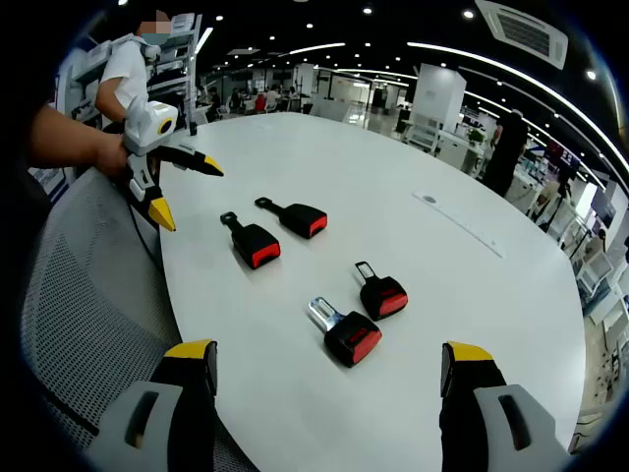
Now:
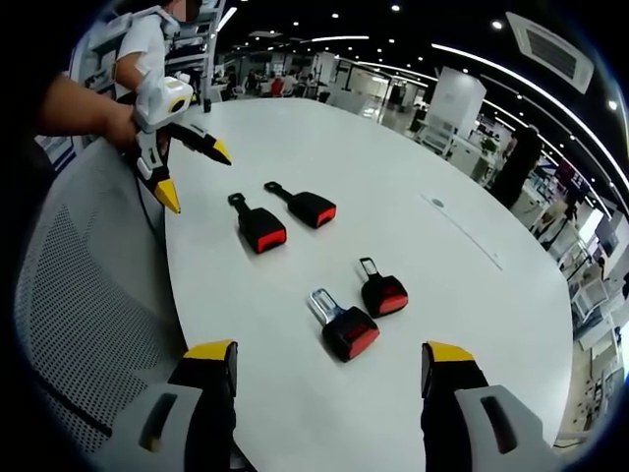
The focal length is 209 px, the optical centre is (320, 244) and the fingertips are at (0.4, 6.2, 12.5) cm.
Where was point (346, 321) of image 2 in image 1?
[347, 326]
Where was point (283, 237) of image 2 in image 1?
[277, 250]
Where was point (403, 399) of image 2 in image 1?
[412, 398]
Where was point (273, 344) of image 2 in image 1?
[276, 354]
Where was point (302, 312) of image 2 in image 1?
[302, 321]
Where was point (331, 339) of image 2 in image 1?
[334, 346]
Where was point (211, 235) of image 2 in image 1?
[207, 254]
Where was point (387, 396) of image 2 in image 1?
[395, 396]
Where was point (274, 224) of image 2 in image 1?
[267, 239]
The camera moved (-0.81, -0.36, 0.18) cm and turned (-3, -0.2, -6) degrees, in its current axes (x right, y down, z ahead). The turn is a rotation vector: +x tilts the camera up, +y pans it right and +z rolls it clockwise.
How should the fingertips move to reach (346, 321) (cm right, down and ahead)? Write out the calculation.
Same point in image 1: (347, 326)
Lens distortion: small
Corrected for the turn = (347, 326) rotated by (3, 0.2, 6) degrees = (339, 316)
Disparity in x = 339 − 346 = -7 px, too small to triangulate
Depth by eye ≈ 21.6 cm
Right of the camera ≈ 2.8 cm
Down from the camera ≈ 8.3 cm
From the fingertips = (right, down, depth) − fingertips = (2.8, 8.3, 21.6) − (0.4, 6.2, 12.5) = (2.4, 2.1, 9.1) cm
If I closed now, would that point be between the fingertips? no
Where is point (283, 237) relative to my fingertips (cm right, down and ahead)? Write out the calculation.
Same point in image 1: (277, 250)
Lens distortion: small
Corrected for the turn = (277, 250) rotated by (3, 0.2, 6) degrees = (278, 235)
Disparity in x = 278 − 283 = -5 px, too small to triangulate
Depth by eye ≈ 29.2 cm
Right of the camera = (x − centre x) × depth ÷ focal length = (283 − 320) × 29.2 ÷ 209 = -5.2 cm
Down from the camera = (y − centre y) × depth ÷ focal length = (237 − 244) × 29.2 ÷ 209 = -1.0 cm
From the fingertips = (right, down, depth) − fingertips = (-5.2, -1.0, 29.2) − (0.4, 6.2, 12.5) = (-5.6, -7.2, 16.7) cm
If I closed now, would that point be between the fingertips? no
